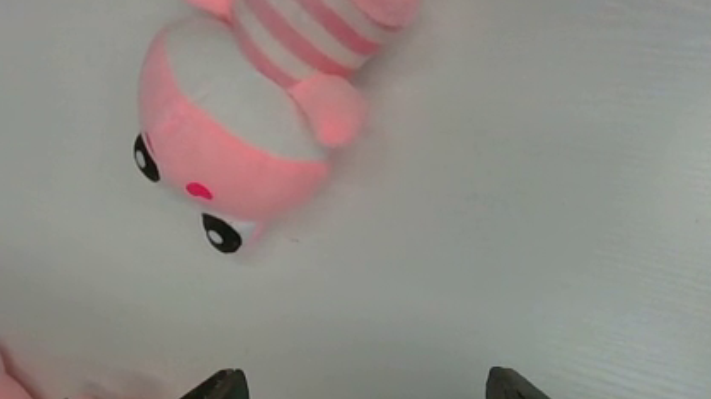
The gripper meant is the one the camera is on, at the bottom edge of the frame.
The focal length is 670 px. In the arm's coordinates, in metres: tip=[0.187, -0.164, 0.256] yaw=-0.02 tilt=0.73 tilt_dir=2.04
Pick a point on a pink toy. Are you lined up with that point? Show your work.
Pink toy: at (251, 103)
Spot straight below the gripper: (539, 240)
Gap right in the image ≈ -0.129 m
Gap up in the image ≈ 0.071 m
Image right, in the arm's axes = (cos(yaw), sin(yaw)) = (cos(-0.02), sin(-0.02)) = (1.000, -0.020)
Image up, in the arm's axes = (-sin(yaw), cos(yaw)) = (0.020, 1.000)
Move = gap right × image right + gap up × image up = -0.129 × (1.000, -0.020) + 0.071 × (0.020, 1.000) = (-0.128, 0.074) m
Goal = tip + move = (0.187, -0.164) + (-0.128, 0.074) = (0.059, -0.090) m
Length of the move = √((-0.128)² + 0.074²) = 0.148 m
Lined up (within 0.02 m)? 0.148 ≥ 0.02, so no
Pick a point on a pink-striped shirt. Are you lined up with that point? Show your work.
Pink-striped shirt: at (300, 28)
Spot straight below the gripper: (539, 240)
Gap right in the image ≈ -0.104 m
Gap up in the image ≈ 0.105 m
Image right, in the arm's axes = (cos(yaw), sin(yaw)) = (cos(-0.02), sin(-0.02)) = (1.000, -0.020)
Image up, in the arm's axes = (-sin(yaw), cos(yaw)) = (0.020, 1.000)
Move = gap right × image right + gap up × image up = -0.104 × (1.000, -0.020) + 0.105 × (0.020, 1.000) = (-0.102, 0.107) m
Goal = tip + move = (0.187, -0.164) + (-0.102, 0.107) = (0.085, -0.057) m
Length of the move = √((-0.102)² + 0.107²) = 0.148 m
Lined up (within 0.02 m)? 0.148 ≥ 0.02, so no
